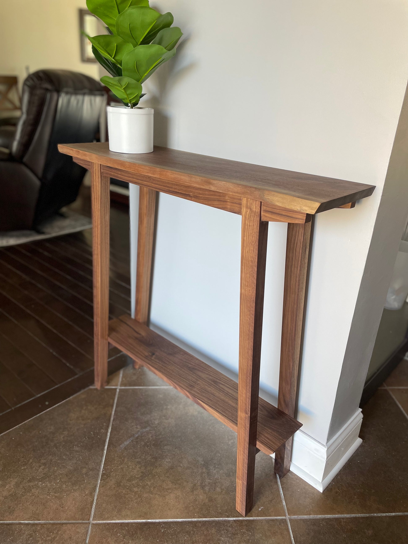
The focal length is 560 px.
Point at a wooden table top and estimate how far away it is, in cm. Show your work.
Position in the image: (230, 177)
Endpoints: (58, 147), (369, 195)
Size in pixels = sqrt((369 - 58)**2 + (195 - 147)**2) = 315 px
Real size ~ 68.4 cm
Depth = focal length * real size / size in pixels = 560 * 68.4 / 315 = 121.6 cm
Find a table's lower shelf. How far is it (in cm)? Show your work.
Position in the image: (198, 381)
Endpoints: (110, 323), (286, 439)
Size in pixels = sqrt((286 - 110)**2 + (439 - 323)**2) = 211 px
Real size ~ 58.5 cm
Depth = focal length * real size / size in pixels = 560 * 58.5 / 211 = 155.3 cm
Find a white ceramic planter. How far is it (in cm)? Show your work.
Position in the image: (130, 129)
Endpoints: (111, 105), (147, 152)
Size in pixels = sqrt((147 - 111)**2 + (152 - 105)**2) = 59 px
Real size ~ 15.1 cm
Depth = focal length * real size / size in pixels = 560 * 15.1 / 59 = 143.3 cm
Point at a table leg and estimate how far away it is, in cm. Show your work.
Position in the image: (249, 346)
Endpoints: (244, 514), (253, 200)
Size in pixels = sqrt((253 - 244)**2 + (514 - 200)**2) = 314 px
Real size ~ 70.6 cm
Depth = focal length * real size / size in pixels = 560 * 70.6 / 314 = 125.9 cm
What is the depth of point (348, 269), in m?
1.307
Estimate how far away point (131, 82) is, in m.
1.358
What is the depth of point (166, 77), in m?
1.542
